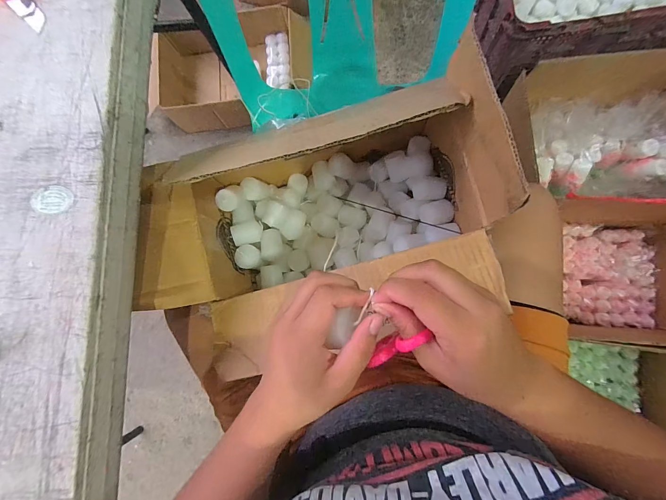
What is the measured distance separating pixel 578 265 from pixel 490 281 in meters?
0.60

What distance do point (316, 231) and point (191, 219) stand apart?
0.685 feet

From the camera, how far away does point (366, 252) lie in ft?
1.68

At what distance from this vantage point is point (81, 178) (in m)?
0.28

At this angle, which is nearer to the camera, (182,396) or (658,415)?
(658,415)

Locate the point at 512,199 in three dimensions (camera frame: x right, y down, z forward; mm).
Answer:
(169, -48, 289)

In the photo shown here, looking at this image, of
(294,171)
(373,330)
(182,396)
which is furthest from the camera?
(182,396)

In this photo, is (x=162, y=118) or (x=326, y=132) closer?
(x=326, y=132)

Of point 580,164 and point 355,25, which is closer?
point 355,25

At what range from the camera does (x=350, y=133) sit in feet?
1.09

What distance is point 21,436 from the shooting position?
25.7 centimetres

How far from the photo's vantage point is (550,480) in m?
0.20

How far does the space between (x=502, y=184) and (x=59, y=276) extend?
42.0 cm

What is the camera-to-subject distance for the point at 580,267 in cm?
75.9

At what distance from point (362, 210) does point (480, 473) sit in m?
0.40

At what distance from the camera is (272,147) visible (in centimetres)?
35.3

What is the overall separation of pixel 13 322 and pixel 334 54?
23.66 inches

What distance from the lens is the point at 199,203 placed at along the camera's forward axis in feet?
1.36

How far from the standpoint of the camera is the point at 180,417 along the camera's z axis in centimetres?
100.8

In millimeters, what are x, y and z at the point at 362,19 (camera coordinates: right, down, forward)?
(52, -406, 540)

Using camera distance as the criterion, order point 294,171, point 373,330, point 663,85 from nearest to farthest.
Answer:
point 373,330 → point 294,171 → point 663,85

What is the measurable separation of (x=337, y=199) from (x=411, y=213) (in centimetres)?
13.6

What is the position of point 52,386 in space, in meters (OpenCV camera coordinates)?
(-0.240, 0.117, 0.262)
